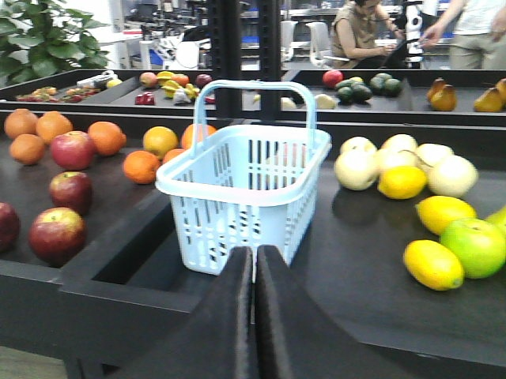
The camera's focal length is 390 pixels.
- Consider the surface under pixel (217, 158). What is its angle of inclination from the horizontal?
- 87 degrees.
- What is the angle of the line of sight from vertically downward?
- 64 degrees.
